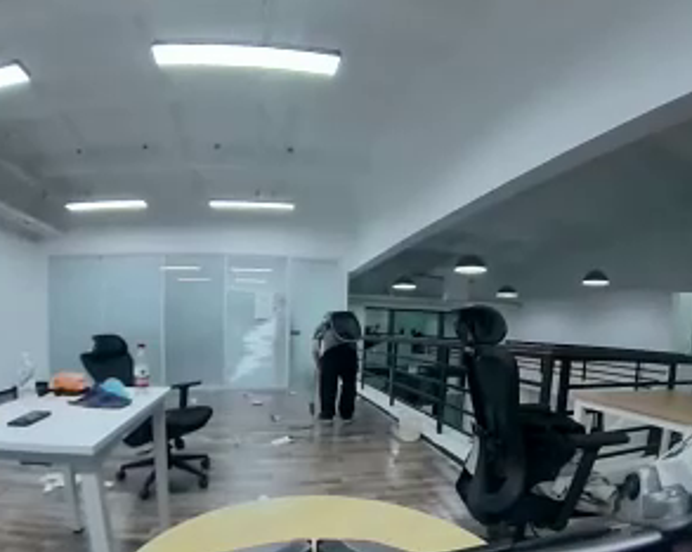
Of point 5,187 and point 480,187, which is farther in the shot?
point 5,187

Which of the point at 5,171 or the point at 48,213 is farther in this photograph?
the point at 48,213

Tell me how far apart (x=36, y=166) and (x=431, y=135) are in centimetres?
572.6

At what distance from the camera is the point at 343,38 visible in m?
3.152

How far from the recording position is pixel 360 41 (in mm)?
3180

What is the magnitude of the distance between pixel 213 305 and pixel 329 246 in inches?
89.00

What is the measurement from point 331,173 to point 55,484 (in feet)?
18.059

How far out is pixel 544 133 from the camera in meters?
2.161

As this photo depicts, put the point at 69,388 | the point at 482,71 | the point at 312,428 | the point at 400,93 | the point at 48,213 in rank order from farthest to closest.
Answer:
the point at 48,213 > the point at 400,93 > the point at 312,428 > the point at 482,71 > the point at 69,388

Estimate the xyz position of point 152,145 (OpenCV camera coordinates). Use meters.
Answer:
(-2.717, -2.010, 4.792)

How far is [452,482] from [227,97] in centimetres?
449.1

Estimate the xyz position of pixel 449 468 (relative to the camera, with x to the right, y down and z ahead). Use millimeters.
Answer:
(859, 1481, 2500)

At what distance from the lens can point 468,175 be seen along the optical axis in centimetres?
301.0

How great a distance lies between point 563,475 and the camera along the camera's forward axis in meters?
1.148

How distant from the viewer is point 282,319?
235.29 inches

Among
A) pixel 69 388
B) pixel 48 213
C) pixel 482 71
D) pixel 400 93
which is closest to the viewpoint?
pixel 69 388

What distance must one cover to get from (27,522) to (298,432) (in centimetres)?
251.8

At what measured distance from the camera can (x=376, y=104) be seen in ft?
13.758

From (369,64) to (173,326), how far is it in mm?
4666

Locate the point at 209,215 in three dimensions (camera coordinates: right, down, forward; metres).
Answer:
(-2.312, -1.096, 5.970)

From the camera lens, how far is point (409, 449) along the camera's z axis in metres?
2.965

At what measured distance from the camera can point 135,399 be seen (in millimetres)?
1226
